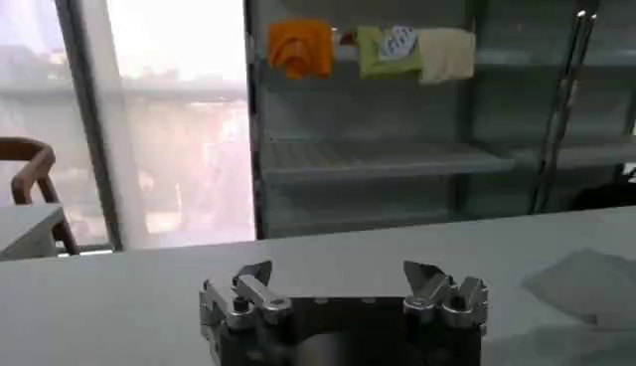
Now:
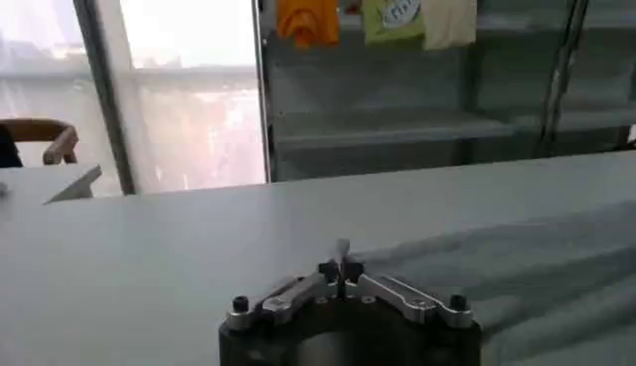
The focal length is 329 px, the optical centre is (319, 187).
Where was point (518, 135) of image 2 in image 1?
[516, 171]
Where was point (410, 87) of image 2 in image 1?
[406, 115]
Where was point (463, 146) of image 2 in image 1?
[459, 177]
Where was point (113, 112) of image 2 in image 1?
[97, 132]
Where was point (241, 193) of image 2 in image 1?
[213, 256]
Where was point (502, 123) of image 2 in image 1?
[500, 158]
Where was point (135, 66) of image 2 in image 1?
[123, 85]
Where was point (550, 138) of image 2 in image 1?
[549, 174]
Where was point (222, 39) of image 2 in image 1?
[214, 61]
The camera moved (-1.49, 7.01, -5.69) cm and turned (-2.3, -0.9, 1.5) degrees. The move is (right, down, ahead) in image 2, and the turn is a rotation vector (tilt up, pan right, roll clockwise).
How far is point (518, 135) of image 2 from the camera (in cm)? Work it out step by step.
In image 1: (516, 171)
Lens distortion: small
Corrected for the turn = (516, 171) rotated by (2.3, 0.9, -1.5) degrees = (523, 152)
Disparity in y = 152 - 135 = 17 px
Pixels from centre = 152 - 187 = -35 px
Depth = (focal length * move down - pixels from centre * move ahead) / disparity = (329 * 7.01 - (-35) * (-5.69)) / 17 = (2306.29 - 199.15) / 17 = 2107.14 / 17 = 123.9 cm
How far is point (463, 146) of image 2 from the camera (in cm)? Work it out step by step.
In image 1: (459, 177)
Lens distortion: small
Corrected for the turn = (459, 177) rotated by (2.3, 0.9, -1.5) degrees = (465, 160)
Disparity in y = 160 - 146 = 14 px
Pixels from centre = 160 - 187 = -27 px
Depth = (focal length * move down - pixels from centre * move ahead) / disparity = (329 * 7.01 - (-27) * (-5.69)) / 14 = (2306.29 - 153.63) / 14 = 2152.66 / 14 = 153.8 cm
